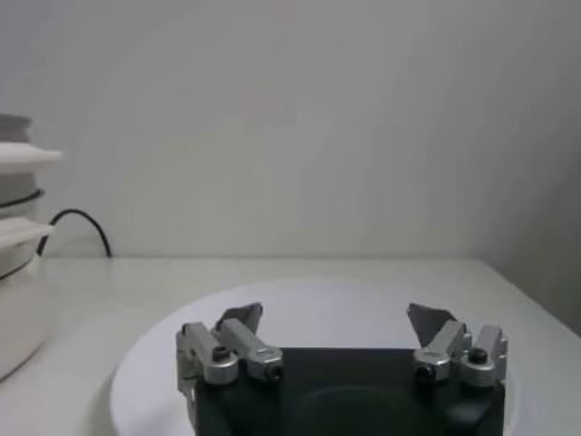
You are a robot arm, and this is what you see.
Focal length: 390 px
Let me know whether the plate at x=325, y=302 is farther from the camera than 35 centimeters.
Yes
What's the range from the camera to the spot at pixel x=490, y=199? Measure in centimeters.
About 61.4 centimeters
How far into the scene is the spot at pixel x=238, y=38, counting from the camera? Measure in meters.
About 0.597 meters
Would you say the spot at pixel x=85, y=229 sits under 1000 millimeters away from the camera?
Yes
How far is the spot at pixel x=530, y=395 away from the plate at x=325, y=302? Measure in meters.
About 0.230 meters
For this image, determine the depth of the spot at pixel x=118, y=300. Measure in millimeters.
About 511 millimeters
